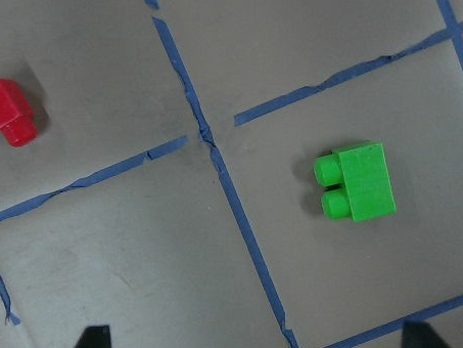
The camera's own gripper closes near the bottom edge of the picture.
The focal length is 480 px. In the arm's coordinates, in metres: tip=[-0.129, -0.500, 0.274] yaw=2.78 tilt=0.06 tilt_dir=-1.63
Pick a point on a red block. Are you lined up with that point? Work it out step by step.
Red block: pixel (4, 109)
Spot straight below the gripper: (238, 208)
Gap right in the image ≈ -0.200 m
Gap up in the image ≈ 0.096 m
Image right, in the arm's axes = (cos(yaw), sin(yaw)) = (cos(2.78), sin(2.78)) = (-0.935, 0.354)
Image up, in the arm's axes = (-sin(yaw), cos(yaw)) = (-0.354, -0.935)
Move = gap right · image right + gap up · image up = -0.200 · (-0.935, 0.354) + 0.096 · (-0.354, -0.935) = (0.153, -0.161) m
Target = tip + move = (-0.129, -0.500) + (0.153, -0.161) = (0.024, -0.661) m
Length of the move = √(0.153² + (-0.161)²) = 0.222 m
Lined up (within 0.02 m)? 0.222 ≥ 0.02, so no
